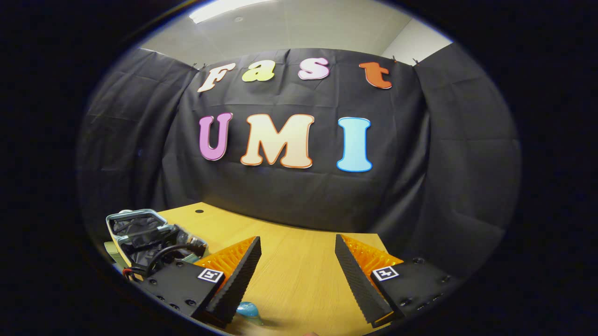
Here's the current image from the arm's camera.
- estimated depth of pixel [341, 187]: 28.8 inches
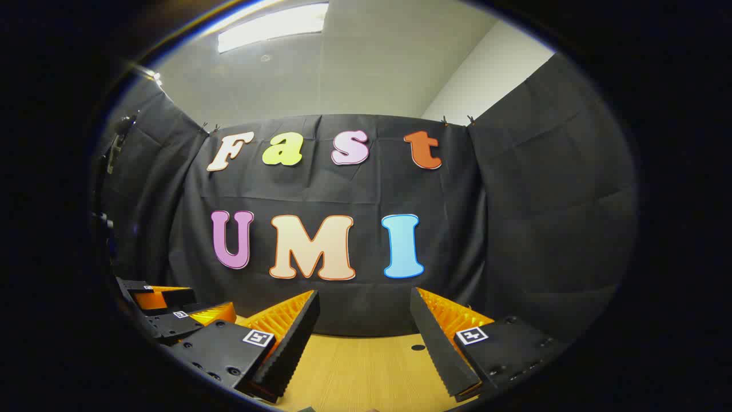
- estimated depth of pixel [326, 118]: 39.2 inches
